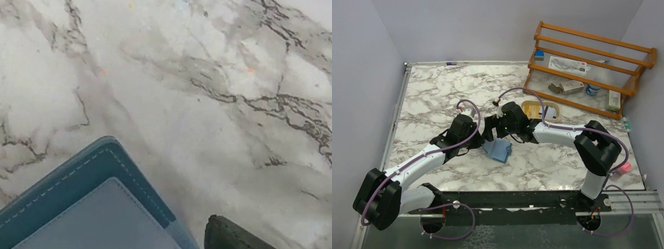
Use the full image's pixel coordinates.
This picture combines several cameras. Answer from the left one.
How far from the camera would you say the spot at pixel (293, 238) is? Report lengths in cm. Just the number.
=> 18.8
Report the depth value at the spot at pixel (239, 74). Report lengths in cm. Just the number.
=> 19.9
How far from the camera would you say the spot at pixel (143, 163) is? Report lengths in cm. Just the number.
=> 20.7
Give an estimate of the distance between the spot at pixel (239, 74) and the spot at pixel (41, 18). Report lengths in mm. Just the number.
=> 99
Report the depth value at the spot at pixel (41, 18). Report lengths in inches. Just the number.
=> 8.9
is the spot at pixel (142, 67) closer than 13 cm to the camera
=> Nope.
